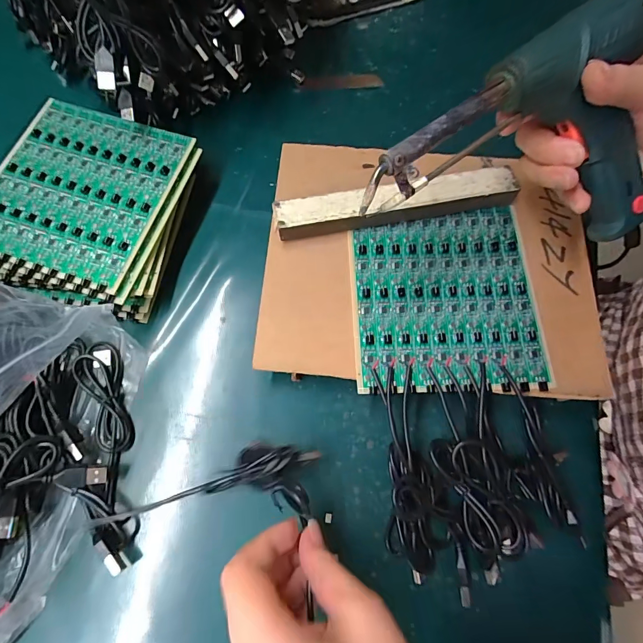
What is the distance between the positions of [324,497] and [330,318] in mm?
133

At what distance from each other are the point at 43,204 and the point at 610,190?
1.391 ft

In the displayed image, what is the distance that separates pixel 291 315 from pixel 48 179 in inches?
9.33

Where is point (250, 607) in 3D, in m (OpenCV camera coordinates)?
(-0.032, 0.128, 0.167)

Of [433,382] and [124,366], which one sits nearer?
[433,382]

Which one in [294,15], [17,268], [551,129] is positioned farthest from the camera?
[294,15]

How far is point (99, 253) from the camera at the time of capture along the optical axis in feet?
0.960

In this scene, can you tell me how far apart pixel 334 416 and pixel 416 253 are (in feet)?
0.480

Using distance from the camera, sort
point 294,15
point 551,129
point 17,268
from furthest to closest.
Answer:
point 294,15 → point 17,268 → point 551,129

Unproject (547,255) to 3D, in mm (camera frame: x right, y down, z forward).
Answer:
(184, -54, 305)

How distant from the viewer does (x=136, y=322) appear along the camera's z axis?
0.317 meters

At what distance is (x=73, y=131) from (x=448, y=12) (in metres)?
0.438

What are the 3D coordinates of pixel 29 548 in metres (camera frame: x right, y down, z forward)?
(-0.196, 0.153, 0.251)

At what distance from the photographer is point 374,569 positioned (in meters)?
0.259

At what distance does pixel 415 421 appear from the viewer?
0.295 metres

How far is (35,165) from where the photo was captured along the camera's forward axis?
0.316 meters

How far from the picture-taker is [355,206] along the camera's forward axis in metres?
0.294

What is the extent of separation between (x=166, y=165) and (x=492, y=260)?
0.284 metres

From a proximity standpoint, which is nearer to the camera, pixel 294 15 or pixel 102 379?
pixel 102 379

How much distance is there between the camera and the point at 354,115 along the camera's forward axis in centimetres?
39.9

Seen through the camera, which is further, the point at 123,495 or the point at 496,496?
the point at 123,495

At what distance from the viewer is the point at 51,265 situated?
288 millimetres

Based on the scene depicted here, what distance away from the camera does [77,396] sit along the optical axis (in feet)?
0.961
